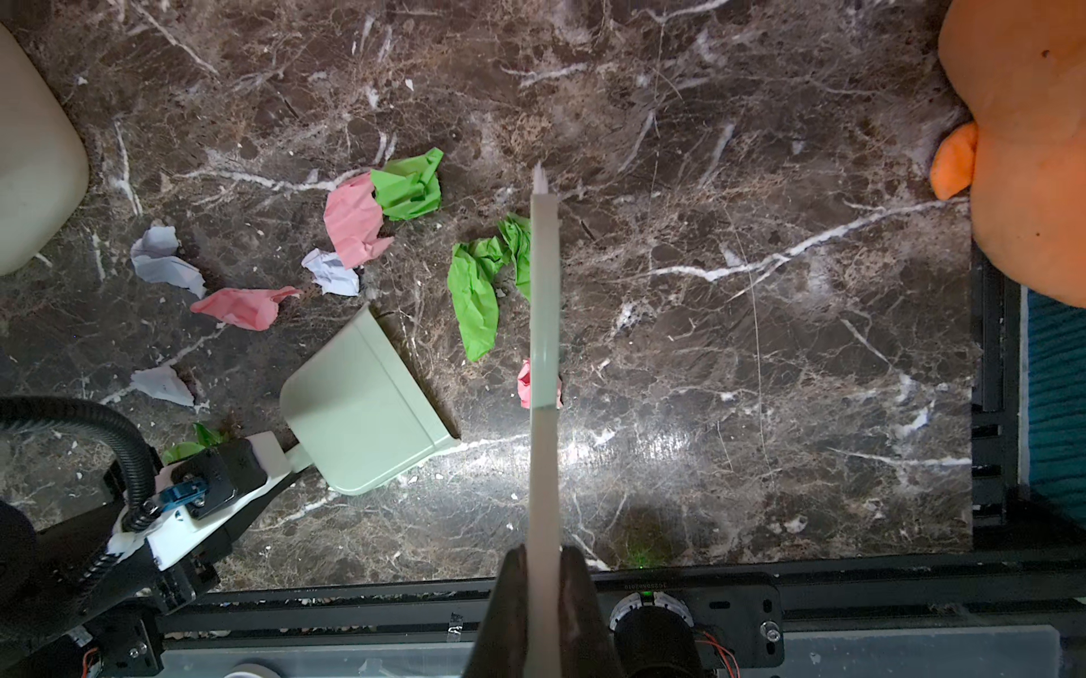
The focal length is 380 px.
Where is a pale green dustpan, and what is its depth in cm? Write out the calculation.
Position in the image: (360, 415)
Edge pixels: (311, 358), (392, 477)
Apparent size = sqrt((392 - 311)^2 + (477 - 358)^2) = 144 px
True size: about 11.7 cm
Distance from the camera = focal length * true size / apparent size = 380 * 11.7 / 144 = 30.9 cm
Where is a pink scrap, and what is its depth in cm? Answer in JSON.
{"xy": [352, 213], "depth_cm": 27.9}
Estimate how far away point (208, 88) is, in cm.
30.4
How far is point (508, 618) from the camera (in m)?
0.07
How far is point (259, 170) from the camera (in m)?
0.31
